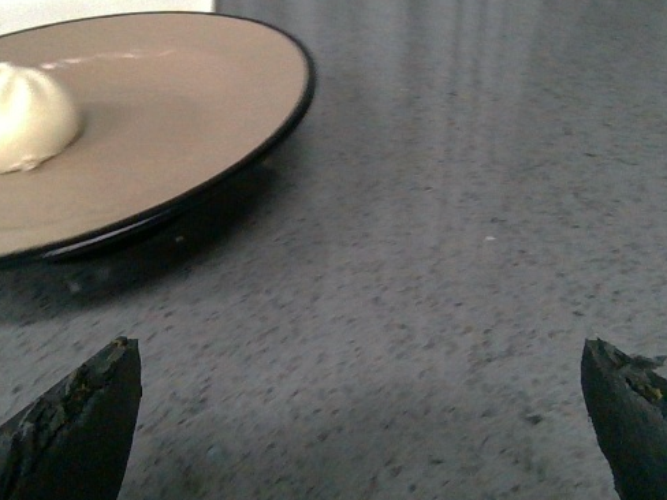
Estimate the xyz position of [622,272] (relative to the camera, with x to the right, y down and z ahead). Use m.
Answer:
(0.107, 0.008, 0.207)

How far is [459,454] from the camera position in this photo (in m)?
0.15

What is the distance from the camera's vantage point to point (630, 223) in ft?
0.75

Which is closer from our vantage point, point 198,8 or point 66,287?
point 66,287

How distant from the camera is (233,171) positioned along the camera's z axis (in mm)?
176

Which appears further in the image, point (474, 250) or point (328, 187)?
point (328, 187)

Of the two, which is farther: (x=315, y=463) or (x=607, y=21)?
(x=607, y=21)

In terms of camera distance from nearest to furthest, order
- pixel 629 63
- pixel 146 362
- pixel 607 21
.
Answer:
pixel 146 362, pixel 629 63, pixel 607 21

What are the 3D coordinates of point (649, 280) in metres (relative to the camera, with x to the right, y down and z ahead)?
(0.114, 0.011, 0.203)

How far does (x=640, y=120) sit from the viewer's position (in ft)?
0.98

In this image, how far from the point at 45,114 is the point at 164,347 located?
0.12m

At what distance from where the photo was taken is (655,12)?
0.43 m

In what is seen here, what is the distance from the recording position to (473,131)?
0.29 m

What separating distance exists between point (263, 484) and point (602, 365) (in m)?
0.09

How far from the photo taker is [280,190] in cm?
25.4

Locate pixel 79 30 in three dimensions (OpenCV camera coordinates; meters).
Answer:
(-0.142, -0.123, 0.292)

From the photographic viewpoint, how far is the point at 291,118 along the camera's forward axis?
201mm

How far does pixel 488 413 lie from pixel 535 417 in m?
0.01

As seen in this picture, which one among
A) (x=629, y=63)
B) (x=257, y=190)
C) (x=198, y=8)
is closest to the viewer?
(x=257, y=190)

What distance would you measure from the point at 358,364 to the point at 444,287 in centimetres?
4.8

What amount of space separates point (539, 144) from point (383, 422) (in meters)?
0.18

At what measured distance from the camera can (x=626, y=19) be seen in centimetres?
42.3

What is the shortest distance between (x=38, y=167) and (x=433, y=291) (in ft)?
0.58
